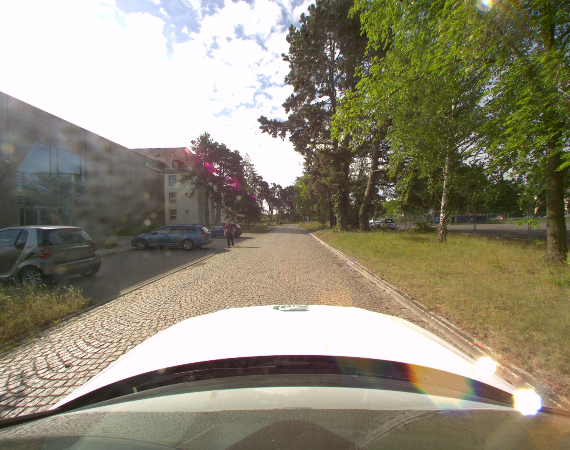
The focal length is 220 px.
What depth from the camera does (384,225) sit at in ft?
71.2

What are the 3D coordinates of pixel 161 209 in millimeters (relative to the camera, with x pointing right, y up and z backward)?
(-17851, 2184, -32182)

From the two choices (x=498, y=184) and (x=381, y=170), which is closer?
(x=498, y=184)

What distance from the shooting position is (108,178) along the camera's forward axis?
23.1 m

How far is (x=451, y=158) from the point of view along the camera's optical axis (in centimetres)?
949

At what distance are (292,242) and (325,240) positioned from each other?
7.33ft

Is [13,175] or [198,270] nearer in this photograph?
[198,270]

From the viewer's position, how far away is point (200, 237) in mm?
12842

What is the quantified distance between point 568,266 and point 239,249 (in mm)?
11799

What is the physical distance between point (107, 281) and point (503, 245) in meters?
13.5

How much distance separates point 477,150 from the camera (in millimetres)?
6313

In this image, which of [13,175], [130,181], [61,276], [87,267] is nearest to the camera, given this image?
[61,276]

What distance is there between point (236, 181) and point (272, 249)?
3186cm

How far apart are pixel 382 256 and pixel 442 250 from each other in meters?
2.36

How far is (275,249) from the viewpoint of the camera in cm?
1201

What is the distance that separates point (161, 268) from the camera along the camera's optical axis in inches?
311

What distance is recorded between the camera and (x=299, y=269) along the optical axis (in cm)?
698

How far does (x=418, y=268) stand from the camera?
18.1 ft

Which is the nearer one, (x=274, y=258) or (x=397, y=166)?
(x=274, y=258)

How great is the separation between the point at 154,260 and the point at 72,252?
3430 millimetres

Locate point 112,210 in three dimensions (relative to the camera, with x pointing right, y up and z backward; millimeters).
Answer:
(-18158, 1501, -23517)

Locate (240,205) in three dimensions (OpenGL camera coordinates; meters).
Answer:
(-6.95, 3.07, -34.63)

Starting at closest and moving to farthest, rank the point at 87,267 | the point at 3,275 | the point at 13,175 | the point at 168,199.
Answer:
the point at 3,275, the point at 87,267, the point at 13,175, the point at 168,199
